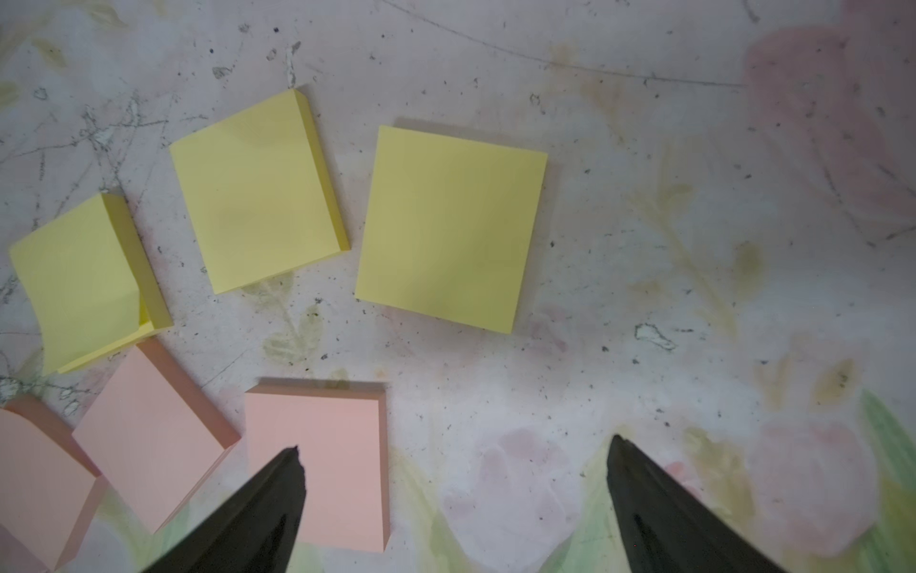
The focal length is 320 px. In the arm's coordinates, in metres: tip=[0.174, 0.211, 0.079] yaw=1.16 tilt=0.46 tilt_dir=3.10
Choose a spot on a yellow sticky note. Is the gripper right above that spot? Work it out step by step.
Yellow sticky note: pixel (456, 192)
Spot straight below the gripper: (478, 384)
Offset right in the image ~ -0.010 m
Offset up in the image ~ 0.087 m
Image right, in the arm's axes = (cos(yaw), sin(yaw)) = (cos(1.16), sin(1.16)) = (0.399, 0.917)
Image up, in the arm's axes = (-sin(yaw), cos(yaw)) = (-0.917, 0.399)
Move = offset right * image right + offset up * image up = -0.010 * (0.399, 0.917) + 0.087 * (-0.917, 0.399) = (-0.084, 0.026) m
Goal = tip + move = (0.174, 0.211) + (-0.084, 0.026) = (0.090, 0.237) m
Length of the move = sqrt((-0.084)**2 + 0.026**2) = 0.088 m
Lined up (within 0.02 m)? 0.088 >= 0.02, so no
